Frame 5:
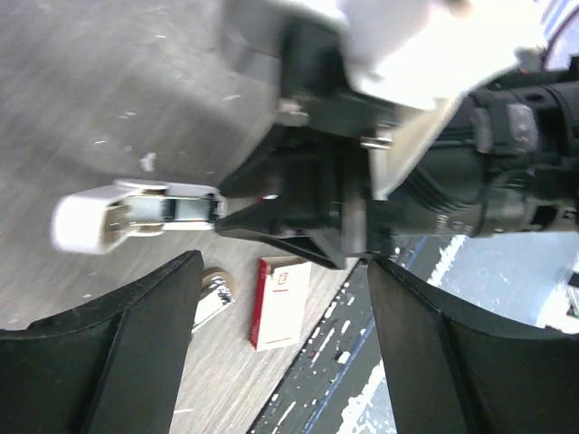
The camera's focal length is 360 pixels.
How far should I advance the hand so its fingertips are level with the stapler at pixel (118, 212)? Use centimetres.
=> 1.7 centimeters
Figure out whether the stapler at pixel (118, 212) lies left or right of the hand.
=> Left
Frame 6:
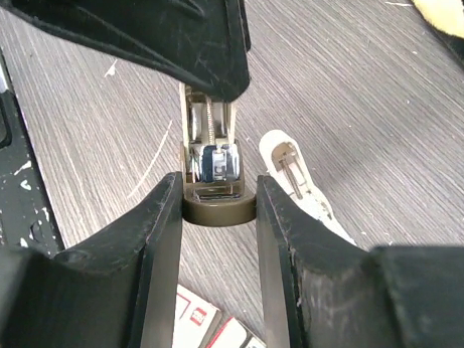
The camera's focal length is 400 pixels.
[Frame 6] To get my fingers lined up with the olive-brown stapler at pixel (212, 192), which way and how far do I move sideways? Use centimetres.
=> Left by 0.2 centimeters
